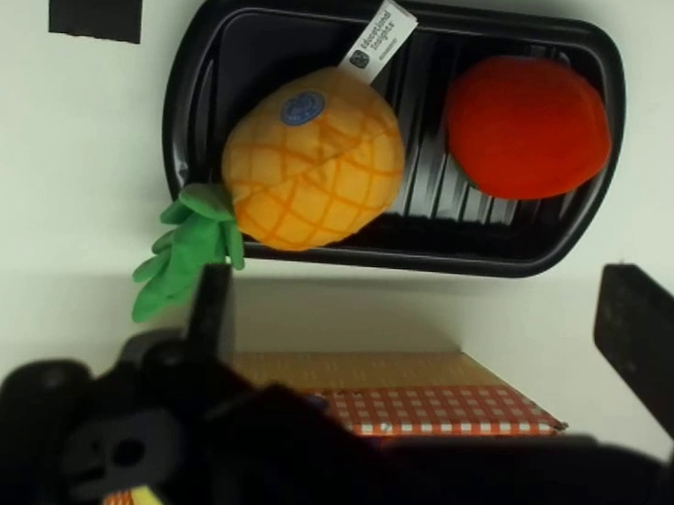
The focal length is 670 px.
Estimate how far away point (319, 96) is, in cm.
33.7
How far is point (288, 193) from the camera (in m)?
0.33
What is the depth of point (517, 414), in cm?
37.7
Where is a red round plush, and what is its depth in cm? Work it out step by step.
Position in the image: (526, 128)
Endpoints: (446, 128), (609, 128)
Apparent size = 609 - 446 = 163 px
Actual size ≈ 7.9 cm
Depth = focal length × actual size / apparent size = 670 × 7.9 / 163 = 32.5 cm
